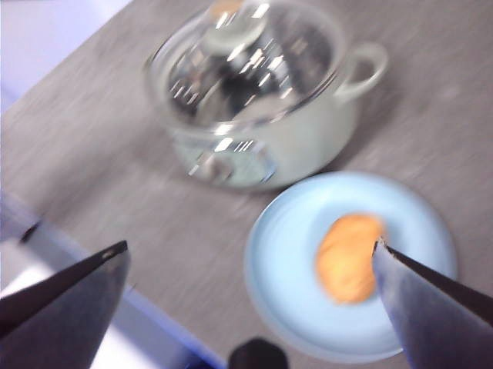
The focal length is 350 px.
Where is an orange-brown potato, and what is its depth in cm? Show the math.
Location: (343, 263)
Edges: (340, 302), (355, 214)
Span in the image = sqrt((355 - 340)^2 + (302 - 214)^2) = 89 px
True span: about 8.4 cm
Distance = focal length * true span / span in the image = 350 * 8.4 / 89 = 33.0 cm
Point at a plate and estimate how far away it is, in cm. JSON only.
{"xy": [340, 334], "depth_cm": 33.5}
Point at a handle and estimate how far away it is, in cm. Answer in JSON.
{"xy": [344, 90], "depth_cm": 35.3}
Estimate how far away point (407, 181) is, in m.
0.407
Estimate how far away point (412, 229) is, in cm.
36.9
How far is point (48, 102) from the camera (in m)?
0.711
